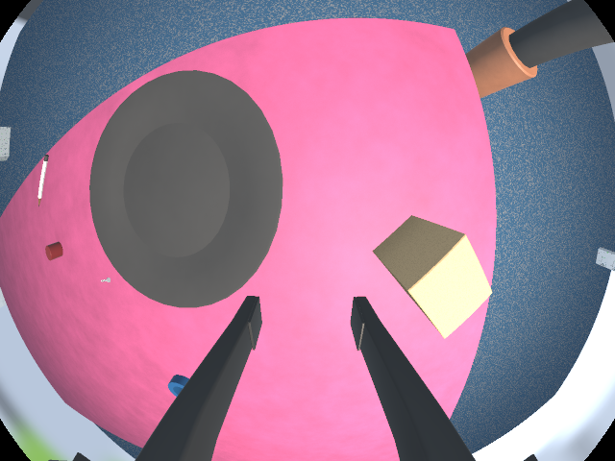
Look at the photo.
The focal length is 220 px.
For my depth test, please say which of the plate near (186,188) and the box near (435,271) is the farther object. the plate
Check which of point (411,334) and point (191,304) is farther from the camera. point (411,334)
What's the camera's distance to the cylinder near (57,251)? 21.3 cm
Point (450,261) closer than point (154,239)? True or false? true
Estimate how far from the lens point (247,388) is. 26.8 cm
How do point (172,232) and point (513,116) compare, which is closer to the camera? point (172,232)
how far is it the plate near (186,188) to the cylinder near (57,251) 32.3 cm
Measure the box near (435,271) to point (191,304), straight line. 23.4 cm
